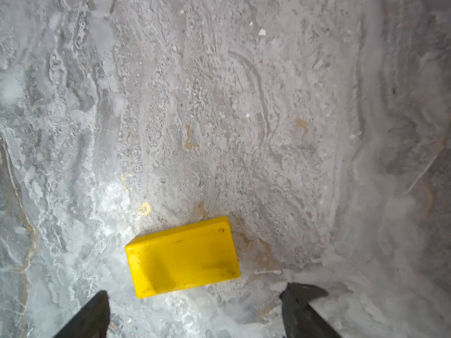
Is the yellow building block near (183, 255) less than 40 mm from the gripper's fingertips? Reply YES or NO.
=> YES.
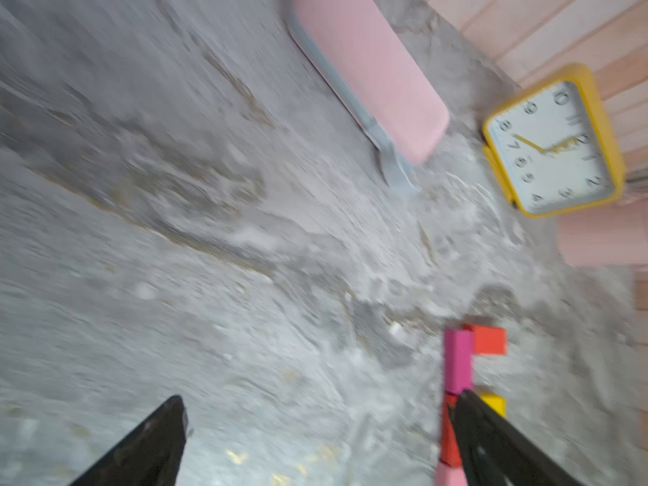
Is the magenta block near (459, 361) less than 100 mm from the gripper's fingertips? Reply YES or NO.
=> NO.
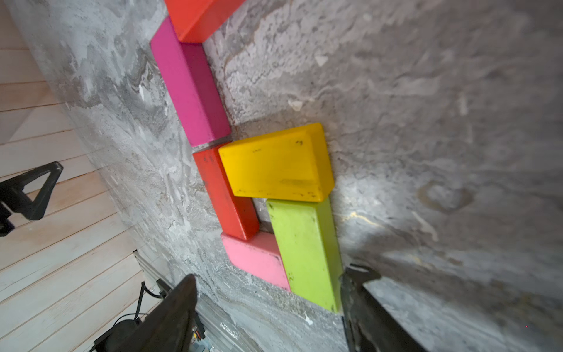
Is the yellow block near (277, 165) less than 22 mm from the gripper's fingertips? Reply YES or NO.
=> NO.
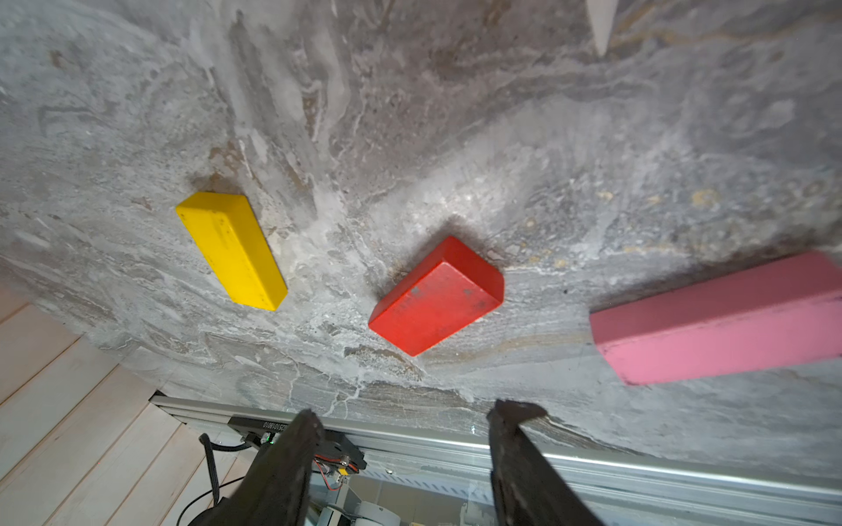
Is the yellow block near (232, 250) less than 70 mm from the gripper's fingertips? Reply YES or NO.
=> NO.
